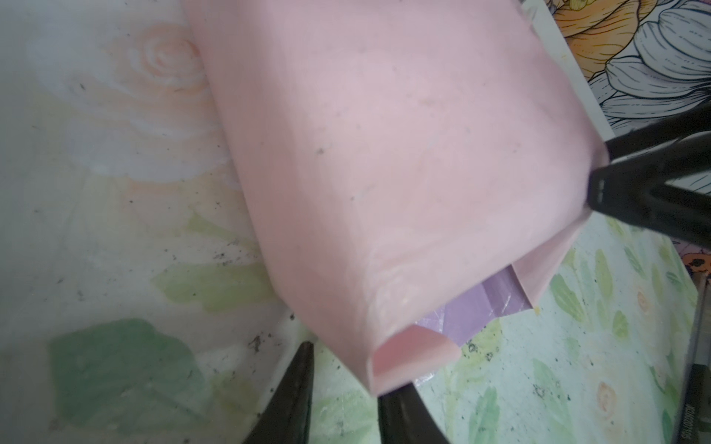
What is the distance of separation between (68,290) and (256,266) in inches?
2.38

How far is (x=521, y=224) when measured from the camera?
0.242 ft

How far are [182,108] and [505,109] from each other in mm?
135

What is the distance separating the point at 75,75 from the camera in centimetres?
10.2

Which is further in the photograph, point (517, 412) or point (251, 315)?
point (517, 412)

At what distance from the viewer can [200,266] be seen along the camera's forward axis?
0.103 metres

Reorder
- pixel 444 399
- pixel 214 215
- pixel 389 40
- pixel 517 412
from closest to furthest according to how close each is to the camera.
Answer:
pixel 389 40, pixel 214 215, pixel 444 399, pixel 517 412

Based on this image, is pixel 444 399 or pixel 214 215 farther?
pixel 444 399

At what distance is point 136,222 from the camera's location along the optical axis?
3.85 inches

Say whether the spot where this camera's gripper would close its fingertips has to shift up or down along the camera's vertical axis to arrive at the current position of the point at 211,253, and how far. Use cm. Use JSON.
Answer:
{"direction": "up", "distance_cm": 3.5}

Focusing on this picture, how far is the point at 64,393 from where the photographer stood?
78mm

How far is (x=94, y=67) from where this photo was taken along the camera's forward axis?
0.346 ft

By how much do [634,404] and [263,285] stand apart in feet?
1.088

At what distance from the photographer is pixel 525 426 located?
157mm

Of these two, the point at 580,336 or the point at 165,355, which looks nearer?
the point at 165,355

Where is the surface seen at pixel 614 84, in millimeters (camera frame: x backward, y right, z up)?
(-434, 466, 210)

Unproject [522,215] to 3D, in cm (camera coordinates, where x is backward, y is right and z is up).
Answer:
(-7.4, 5.2, -0.1)

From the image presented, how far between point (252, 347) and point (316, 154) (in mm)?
87

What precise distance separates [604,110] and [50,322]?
70.6 cm

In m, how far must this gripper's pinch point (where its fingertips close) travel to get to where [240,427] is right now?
0.047

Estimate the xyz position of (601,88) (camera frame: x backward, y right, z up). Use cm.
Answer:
(-44.8, 45.7, 21.0)

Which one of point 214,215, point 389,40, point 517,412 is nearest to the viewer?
point 389,40

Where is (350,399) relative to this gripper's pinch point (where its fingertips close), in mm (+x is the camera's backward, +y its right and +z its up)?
(-21, 3, -29)

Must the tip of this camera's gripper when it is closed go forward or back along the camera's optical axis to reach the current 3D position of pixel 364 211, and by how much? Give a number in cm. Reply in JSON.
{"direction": "back", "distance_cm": 4.1}

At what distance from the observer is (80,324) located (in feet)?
0.275

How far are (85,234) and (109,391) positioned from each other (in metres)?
0.051

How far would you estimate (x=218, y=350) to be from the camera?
3.87 inches
